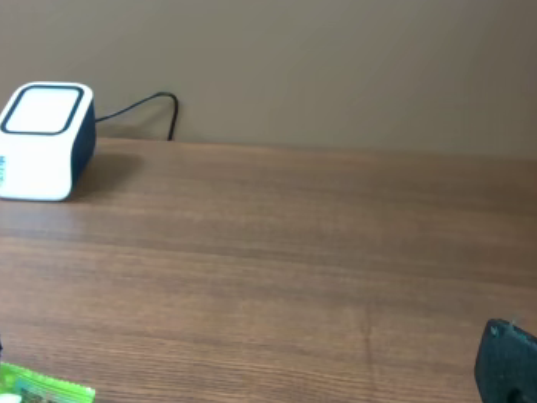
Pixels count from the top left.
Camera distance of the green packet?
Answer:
28.0 cm
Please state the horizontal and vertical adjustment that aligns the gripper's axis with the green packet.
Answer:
Left: 10.4 cm, down: 16.9 cm
